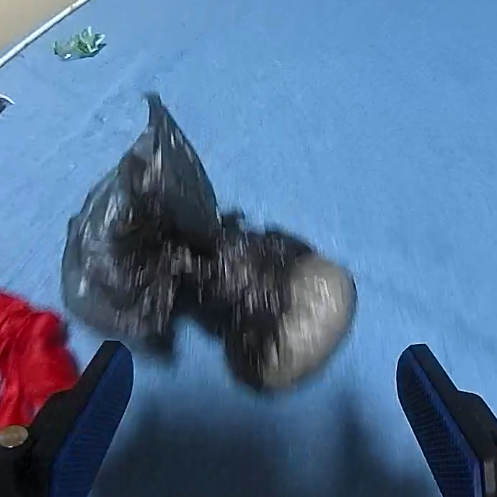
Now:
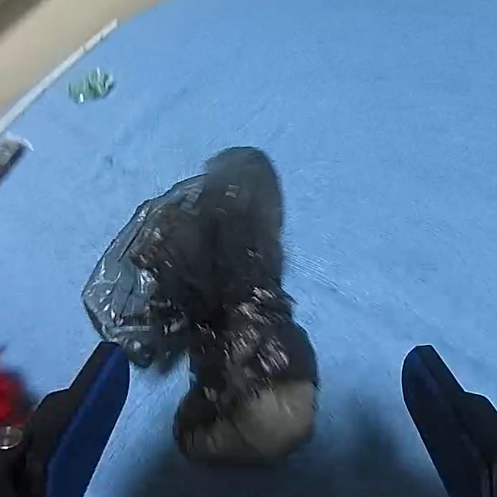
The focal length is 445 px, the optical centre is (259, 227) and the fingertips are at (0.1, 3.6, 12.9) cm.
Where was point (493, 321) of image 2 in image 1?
out of view
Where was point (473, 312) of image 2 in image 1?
[482, 294]
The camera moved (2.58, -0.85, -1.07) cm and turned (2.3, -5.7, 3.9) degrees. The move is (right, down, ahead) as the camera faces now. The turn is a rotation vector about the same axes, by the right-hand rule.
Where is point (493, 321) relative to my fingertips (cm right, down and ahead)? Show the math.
Same point in image 1: out of view, so can't triangulate
Depth by eye: about 17.7 cm
Right of the camera: about 10.6 cm
Down from the camera: about 4.2 cm
Offset = (right, down, depth) - fingertips = (10.6, 4.2, 17.7) - (0.1, 3.6, 12.9) = (10.5, 0.6, 4.8) cm
Between the fingers? no
